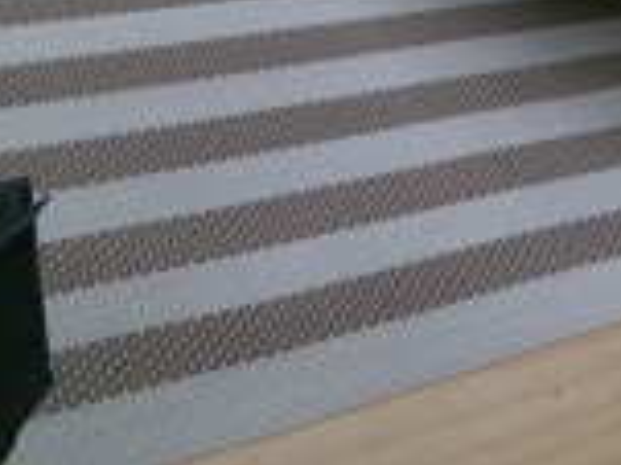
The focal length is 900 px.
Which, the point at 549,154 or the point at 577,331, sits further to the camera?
the point at 549,154

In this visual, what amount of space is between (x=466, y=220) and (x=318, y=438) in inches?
2.43

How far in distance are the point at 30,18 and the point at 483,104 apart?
0.109 meters

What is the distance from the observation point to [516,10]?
0.785ft

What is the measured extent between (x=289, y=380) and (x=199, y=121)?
62 mm

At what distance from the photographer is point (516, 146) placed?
0.215 metres

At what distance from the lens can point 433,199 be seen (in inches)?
7.95

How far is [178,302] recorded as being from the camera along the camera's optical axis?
177 mm

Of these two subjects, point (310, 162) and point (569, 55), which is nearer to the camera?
point (310, 162)

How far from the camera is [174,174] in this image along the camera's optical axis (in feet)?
0.626

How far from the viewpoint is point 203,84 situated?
20.4cm

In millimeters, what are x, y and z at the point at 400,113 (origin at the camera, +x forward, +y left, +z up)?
(213, -22, 29)

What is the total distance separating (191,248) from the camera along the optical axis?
0.600 feet

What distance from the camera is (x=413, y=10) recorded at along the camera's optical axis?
23.1 cm

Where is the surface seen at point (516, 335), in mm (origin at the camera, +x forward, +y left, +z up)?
(189, -44, -22)

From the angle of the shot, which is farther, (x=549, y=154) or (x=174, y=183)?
(x=549, y=154)

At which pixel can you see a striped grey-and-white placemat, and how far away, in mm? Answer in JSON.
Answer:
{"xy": [294, 129], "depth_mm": 204}
